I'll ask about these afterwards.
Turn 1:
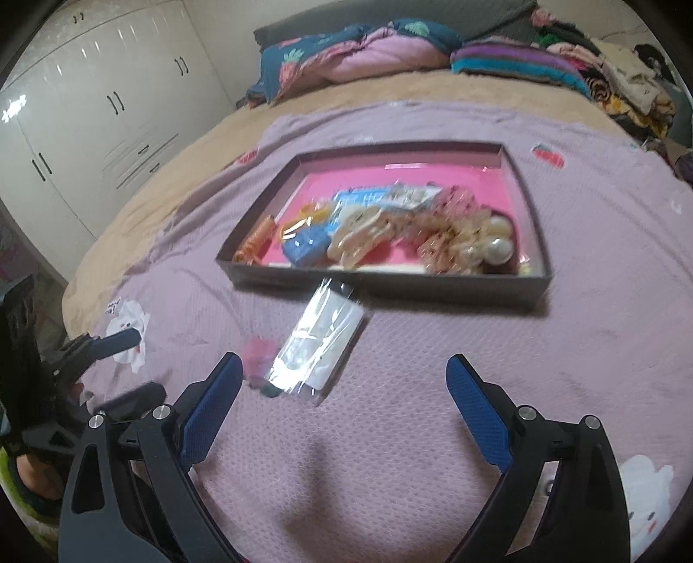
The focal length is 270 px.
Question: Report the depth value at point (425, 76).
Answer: Seen from the camera, point (425, 76) lies at a depth of 30.6 inches.

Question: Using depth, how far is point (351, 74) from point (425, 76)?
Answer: A string stretched from point (351, 74) to point (425, 76) would measure 13.6 inches.

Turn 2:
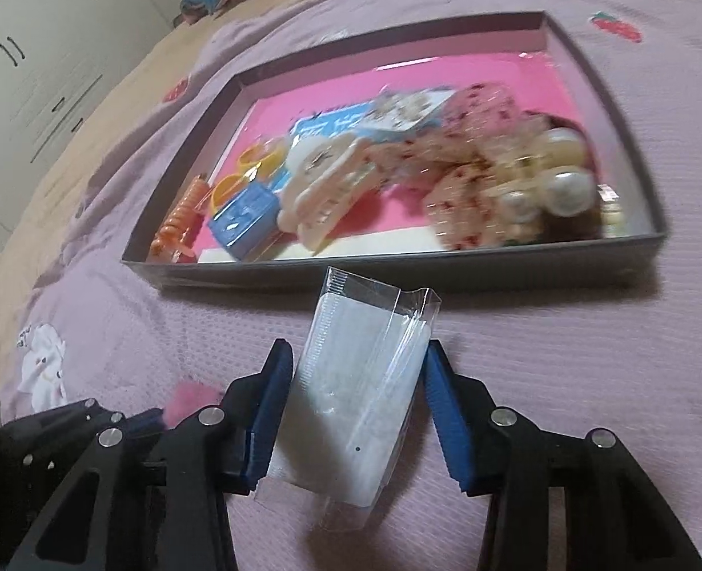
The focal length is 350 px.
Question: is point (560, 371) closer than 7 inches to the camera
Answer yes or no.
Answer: Yes.

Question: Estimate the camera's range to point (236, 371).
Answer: The camera is separated from point (236, 371) by 6.8 inches.

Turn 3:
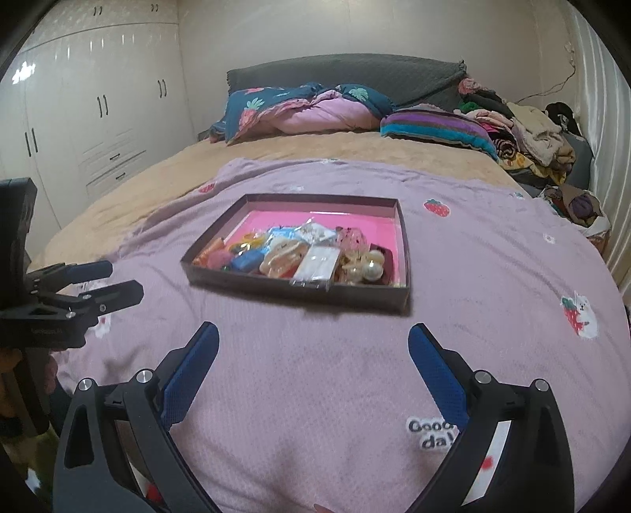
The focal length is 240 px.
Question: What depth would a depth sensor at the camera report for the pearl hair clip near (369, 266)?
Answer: From the lens, the pearl hair clip near (369, 266) is about 10.3 inches away.

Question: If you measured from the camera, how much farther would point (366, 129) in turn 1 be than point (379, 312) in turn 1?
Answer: The offset in depth of point (366, 129) in turn 1 relative to point (379, 312) in turn 1 is 9.2 inches.

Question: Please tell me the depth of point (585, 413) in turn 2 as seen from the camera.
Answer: The camera is separated from point (585, 413) in turn 2 by 4.2 inches.

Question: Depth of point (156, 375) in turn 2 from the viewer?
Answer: In camera coordinates, point (156, 375) in turn 2 has a depth of 7.5 inches.

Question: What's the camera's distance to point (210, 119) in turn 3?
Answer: Point (210, 119) in turn 3 appears at a camera distance of 88.8 inches.

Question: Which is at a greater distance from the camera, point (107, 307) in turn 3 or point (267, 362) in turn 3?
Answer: Looking at point (107, 307) in turn 3 and point (267, 362) in turn 3, the one further back is point (267, 362) in turn 3.

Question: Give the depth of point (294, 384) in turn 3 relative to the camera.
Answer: Seen from the camera, point (294, 384) in turn 3 lies at a depth of 8.0 inches.

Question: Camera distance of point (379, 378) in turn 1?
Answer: From the lens, point (379, 378) in turn 1 is about 6.8 inches away.

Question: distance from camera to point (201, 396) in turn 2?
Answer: Along the camera's viewing axis, point (201, 396) in turn 2 is 5.8 inches out.

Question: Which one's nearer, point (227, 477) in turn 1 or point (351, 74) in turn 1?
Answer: Of point (351, 74) in turn 1 and point (227, 477) in turn 1, the one nearer the lens is point (227, 477) in turn 1.

